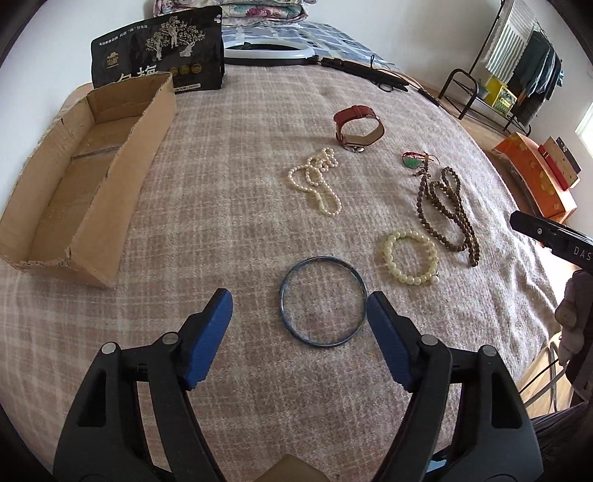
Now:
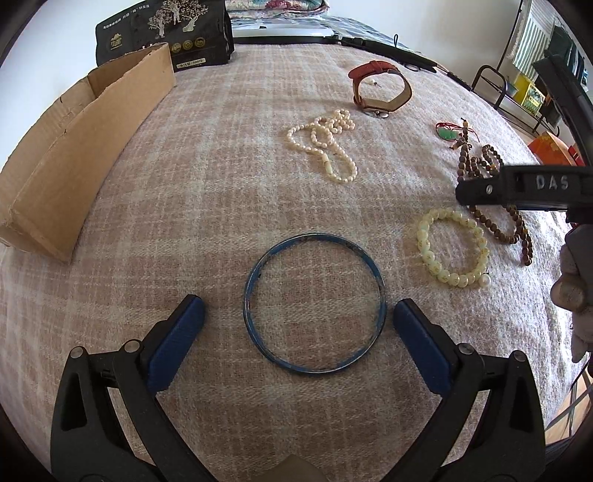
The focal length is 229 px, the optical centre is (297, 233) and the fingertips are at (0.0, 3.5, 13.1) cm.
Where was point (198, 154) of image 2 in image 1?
[219, 192]
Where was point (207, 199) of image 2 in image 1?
[236, 231]
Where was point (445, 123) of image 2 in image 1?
[410, 152]
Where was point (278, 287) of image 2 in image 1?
[297, 291]
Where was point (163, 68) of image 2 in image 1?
[169, 101]
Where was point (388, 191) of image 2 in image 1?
[363, 220]
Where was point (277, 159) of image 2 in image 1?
[283, 198]
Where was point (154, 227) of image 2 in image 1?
[196, 255]
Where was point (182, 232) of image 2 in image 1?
[221, 257]
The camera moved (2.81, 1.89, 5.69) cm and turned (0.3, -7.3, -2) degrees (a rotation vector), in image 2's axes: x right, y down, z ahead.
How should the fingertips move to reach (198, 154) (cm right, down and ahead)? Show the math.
Same point in image 1: (219, 192)
Lens distortion: too large to triangulate
Depth ≈ 14.8 cm
Right of the camera ≈ -7.2 cm
Down from the camera ≈ -5.8 cm
From the fingertips = (right, down, depth) - fingertips = (-7.2, -5.8, 14.8) - (0.0, 3.5, 13.1) = (-7.2, -9.3, 1.7) cm
Between the fingers? no
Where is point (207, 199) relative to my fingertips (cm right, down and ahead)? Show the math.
Same point in image 1: (236, 231)
Lens distortion: small
Corrected for the turn = (236, 231) rotated by (-0.3, 7.3, 2) degrees = (266, 231)
Parallax in x = 266 - 207 = 59 px
Pixels from centre = 266 - 297 = -31 px
Depth = (focal length · move right - pixels from centre · move ahead) / parallax = (229 · 2.81 - (-31) · 5.69) / 59 = (643.49 - (-176.39)) / 59 = 819.88 / 59 = 13.9 cm
Right of the camera ≈ -5.8 cm
Down from the camera ≈ -2.2 cm
From the fingertips = (right, down, depth) - fingertips = (-5.8, -2.2, 13.9) - (0.0, 3.5, 13.1) = (-5.8, -5.7, 0.8) cm
Between the fingers? no
